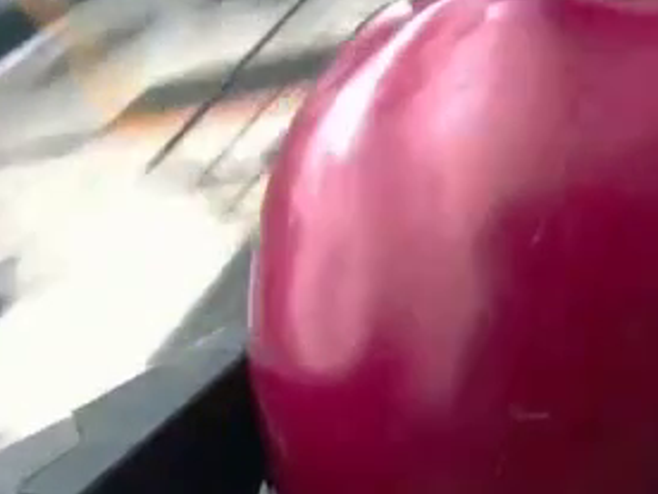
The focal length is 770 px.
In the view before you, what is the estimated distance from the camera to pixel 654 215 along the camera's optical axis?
0.188 ft

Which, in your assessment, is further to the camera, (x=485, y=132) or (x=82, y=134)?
(x=82, y=134)

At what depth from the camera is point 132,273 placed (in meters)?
2.630

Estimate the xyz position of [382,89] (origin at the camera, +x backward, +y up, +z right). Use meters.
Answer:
(-0.068, 0.014, 0.005)

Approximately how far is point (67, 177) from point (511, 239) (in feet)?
12.142

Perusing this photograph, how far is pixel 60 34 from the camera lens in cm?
506.3

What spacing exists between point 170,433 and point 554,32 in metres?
0.051

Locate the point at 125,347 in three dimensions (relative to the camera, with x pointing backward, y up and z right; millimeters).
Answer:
(-2294, -279, -557)

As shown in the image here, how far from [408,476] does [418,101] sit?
0.107ft

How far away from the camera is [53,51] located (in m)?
5.069

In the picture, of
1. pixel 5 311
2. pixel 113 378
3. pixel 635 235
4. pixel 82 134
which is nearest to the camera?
pixel 635 235

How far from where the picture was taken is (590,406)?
61 mm

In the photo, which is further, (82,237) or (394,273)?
(82,237)

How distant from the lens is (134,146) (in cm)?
350.8

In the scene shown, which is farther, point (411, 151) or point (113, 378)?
point (113, 378)

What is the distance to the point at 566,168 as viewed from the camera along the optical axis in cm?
5.8

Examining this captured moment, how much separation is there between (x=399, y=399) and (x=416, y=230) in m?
0.015

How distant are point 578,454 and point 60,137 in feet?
13.901

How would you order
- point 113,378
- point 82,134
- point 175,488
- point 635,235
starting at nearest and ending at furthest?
point 635,235 < point 175,488 < point 113,378 < point 82,134

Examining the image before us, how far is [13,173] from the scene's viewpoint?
394.8cm

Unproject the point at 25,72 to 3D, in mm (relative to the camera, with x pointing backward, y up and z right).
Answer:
(-5079, 1075, -1834)

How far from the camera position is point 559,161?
0.058 m

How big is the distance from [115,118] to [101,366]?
77.51 inches
